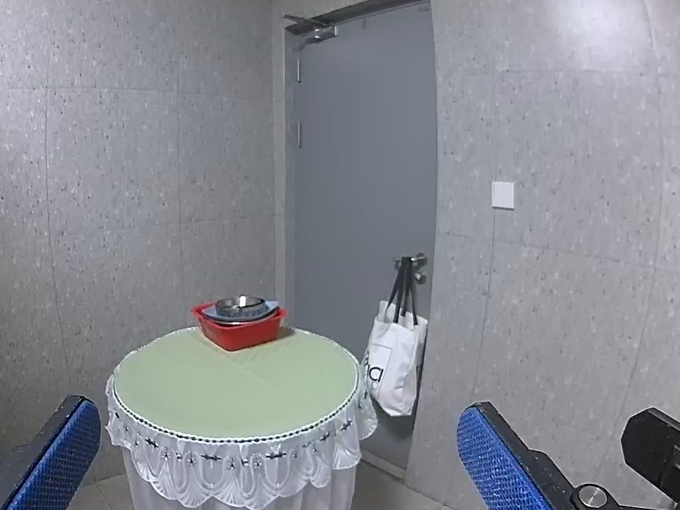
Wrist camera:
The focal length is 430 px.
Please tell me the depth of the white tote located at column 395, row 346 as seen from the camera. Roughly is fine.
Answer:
Looks like 162 centimetres.
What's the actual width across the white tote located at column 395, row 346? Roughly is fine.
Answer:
It measures about 23 centimetres.
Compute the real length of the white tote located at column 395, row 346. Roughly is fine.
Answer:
My estimate is 60 centimetres.
